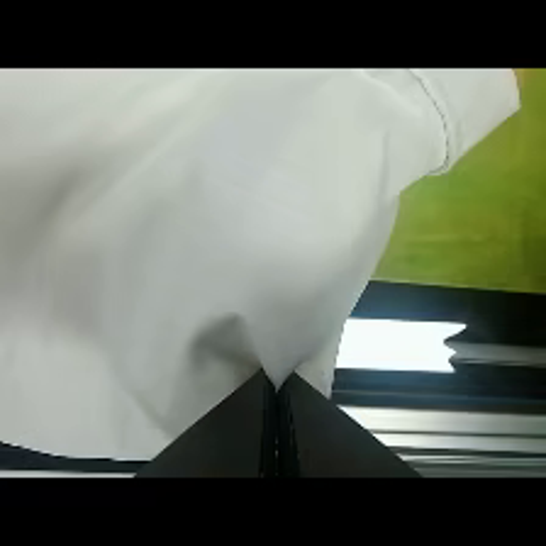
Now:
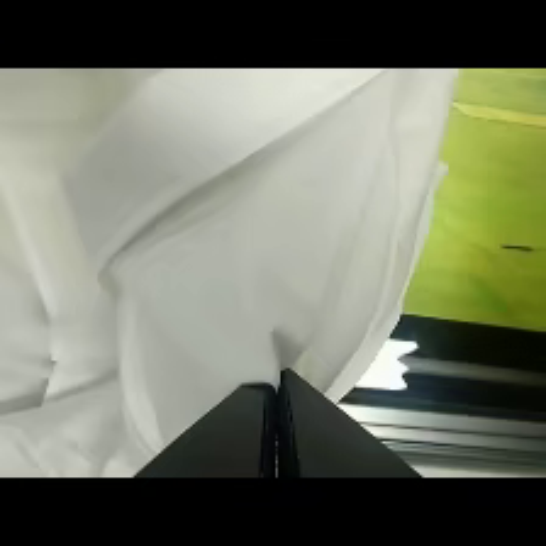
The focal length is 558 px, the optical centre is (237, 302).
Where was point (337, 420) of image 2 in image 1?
on the gripper
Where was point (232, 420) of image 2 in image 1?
on the gripper
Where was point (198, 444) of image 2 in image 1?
on the gripper
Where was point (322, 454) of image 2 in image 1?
on the gripper
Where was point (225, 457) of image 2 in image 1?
on the gripper
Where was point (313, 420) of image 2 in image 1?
on the gripper
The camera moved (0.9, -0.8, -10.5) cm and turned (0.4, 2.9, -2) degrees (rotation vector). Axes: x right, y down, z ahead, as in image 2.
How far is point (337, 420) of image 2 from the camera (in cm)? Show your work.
Match in image 1: it moves with the camera, so can't triangulate
Estimated depth ≈ 12.6 cm
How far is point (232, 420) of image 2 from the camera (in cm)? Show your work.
Match in image 1: it moves with the camera, so can't triangulate
Estimated depth ≈ 12.4 cm
